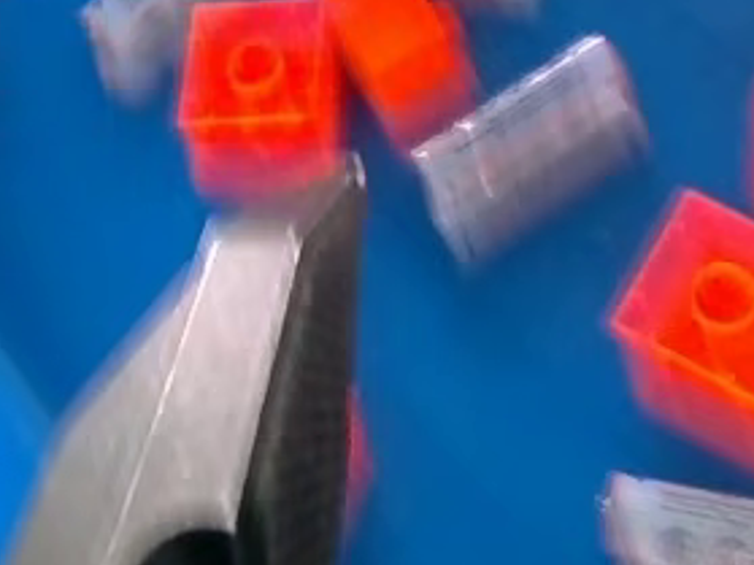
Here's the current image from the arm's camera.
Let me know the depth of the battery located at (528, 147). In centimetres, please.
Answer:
19.7 cm
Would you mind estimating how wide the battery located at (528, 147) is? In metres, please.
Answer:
0.023 m
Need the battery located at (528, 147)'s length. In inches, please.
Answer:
1.8 in
